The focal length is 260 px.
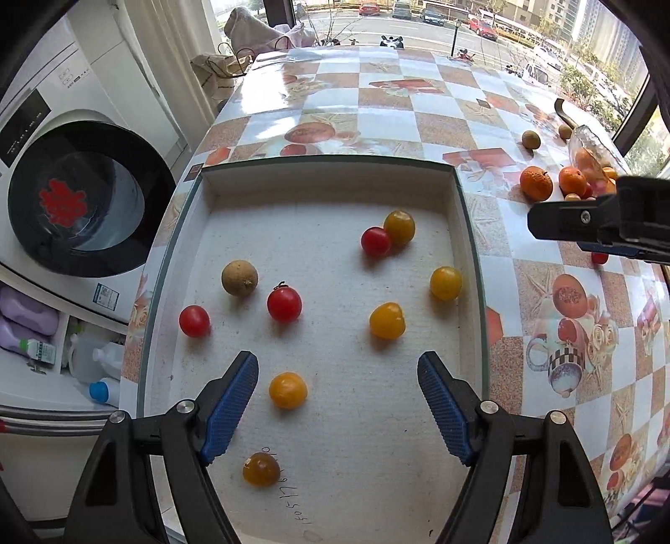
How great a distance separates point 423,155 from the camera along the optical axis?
0.710 ft

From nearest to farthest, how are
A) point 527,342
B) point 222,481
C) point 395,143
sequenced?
1. point 222,481
2. point 527,342
3. point 395,143

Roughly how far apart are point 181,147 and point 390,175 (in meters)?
1.375

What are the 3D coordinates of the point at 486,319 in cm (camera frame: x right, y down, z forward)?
(8.4, 1.9, 12.7)

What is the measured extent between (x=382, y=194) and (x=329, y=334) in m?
0.119

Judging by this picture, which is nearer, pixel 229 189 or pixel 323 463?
pixel 323 463

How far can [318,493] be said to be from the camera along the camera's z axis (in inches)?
4.86

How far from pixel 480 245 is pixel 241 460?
0.233m

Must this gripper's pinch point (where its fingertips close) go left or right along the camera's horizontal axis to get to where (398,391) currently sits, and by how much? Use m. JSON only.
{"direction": "right", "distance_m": 0.037}

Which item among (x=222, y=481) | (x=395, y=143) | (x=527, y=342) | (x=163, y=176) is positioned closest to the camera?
(x=222, y=481)

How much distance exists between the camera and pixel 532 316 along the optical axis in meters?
0.158

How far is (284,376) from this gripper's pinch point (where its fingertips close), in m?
0.035

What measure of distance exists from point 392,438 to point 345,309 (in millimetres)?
88

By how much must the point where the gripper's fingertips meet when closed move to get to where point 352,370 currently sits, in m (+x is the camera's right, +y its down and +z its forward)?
(0.010, 0.017, 0.021)

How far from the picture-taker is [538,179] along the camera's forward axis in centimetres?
17.2

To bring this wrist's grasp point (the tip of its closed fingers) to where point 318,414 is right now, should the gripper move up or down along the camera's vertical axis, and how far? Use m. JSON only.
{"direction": "down", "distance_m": 0.043}

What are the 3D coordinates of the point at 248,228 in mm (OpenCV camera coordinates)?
(-72, -46, 195)

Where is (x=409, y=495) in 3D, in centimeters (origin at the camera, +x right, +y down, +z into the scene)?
(4.6, 13.3, 12.0)

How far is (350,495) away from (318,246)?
0.564 feet

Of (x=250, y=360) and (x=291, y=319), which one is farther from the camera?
(x=291, y=319)

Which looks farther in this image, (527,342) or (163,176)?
(163,176)

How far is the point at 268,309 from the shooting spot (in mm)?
154

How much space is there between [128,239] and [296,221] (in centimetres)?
61.3

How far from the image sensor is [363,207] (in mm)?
194

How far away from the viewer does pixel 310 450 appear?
0.135 metres

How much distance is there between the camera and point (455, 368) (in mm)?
148

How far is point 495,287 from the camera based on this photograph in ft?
0.552
